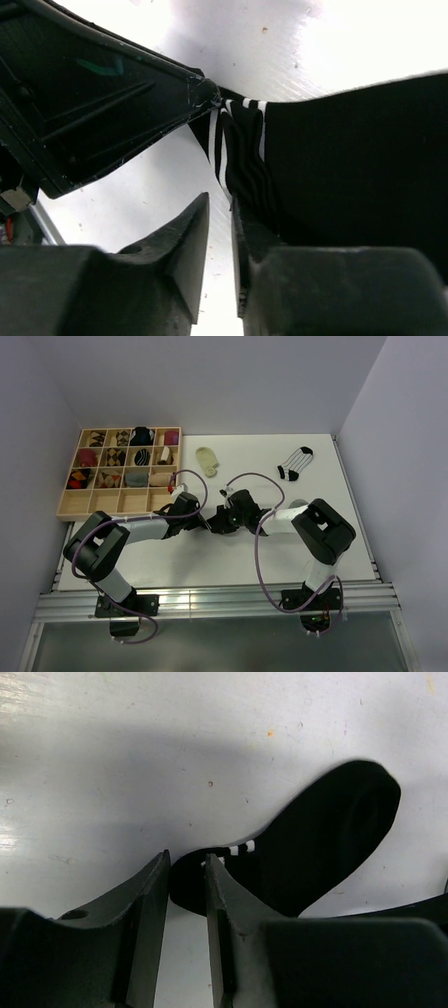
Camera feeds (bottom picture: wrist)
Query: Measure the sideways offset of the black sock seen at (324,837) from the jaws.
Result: From here, 8.6 cm to the right.
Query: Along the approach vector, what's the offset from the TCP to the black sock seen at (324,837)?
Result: About 3.6 cm, forward only.
